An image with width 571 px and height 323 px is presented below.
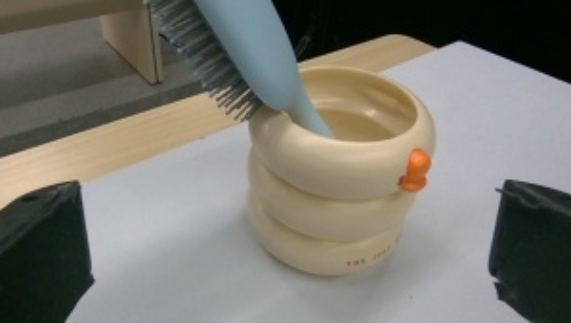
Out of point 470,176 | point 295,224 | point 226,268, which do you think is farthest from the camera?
point 470,176

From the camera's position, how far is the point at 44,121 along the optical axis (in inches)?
59.99

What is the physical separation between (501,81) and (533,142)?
123 millimetres

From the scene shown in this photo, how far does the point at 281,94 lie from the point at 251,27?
36 mm

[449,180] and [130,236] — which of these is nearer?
[130,236]

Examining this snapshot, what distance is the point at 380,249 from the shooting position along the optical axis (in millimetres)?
247

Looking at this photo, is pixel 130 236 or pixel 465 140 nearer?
pixel 130 236

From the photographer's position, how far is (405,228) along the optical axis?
0.983 ft

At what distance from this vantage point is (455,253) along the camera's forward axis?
0.29 m

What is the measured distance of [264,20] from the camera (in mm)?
185

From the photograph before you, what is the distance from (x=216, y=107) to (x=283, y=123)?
0.814 feet

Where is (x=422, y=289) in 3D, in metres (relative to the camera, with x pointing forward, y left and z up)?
(0.260, -0.084, -0.079)

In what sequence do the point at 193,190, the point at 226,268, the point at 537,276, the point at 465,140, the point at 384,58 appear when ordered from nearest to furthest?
the point at 537,276 < the point at 226,268 < the point at 193,190 < the point at 465,140 < the point at 384,58

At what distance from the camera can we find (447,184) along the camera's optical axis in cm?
34.1

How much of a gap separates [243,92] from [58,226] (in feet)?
0.46

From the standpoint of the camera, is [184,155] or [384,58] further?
[384,58]

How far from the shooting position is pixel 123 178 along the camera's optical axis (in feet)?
1.03

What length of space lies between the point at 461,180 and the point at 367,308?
0.16 m

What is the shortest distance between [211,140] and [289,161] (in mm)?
167

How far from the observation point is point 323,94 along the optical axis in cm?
27.5

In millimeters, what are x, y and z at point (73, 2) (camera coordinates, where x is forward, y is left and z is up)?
(1411, 749, 560)

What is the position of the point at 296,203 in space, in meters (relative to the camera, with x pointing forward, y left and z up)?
(0.224, -0.006, -0.023)

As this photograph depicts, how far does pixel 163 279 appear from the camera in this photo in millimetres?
247
